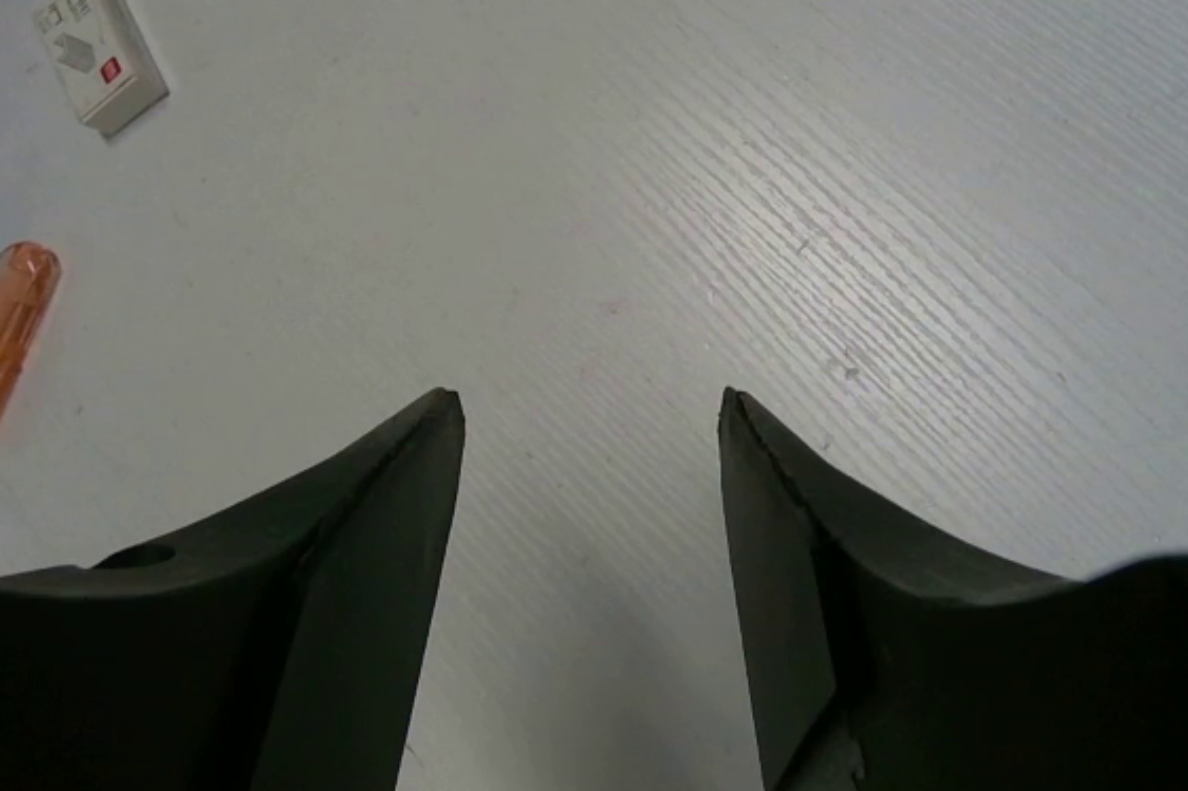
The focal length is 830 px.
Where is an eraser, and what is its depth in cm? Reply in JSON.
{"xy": [100, 53], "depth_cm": 30.8}
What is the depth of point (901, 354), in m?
0.24
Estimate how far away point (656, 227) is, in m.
0.27
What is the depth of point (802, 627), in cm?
8.3
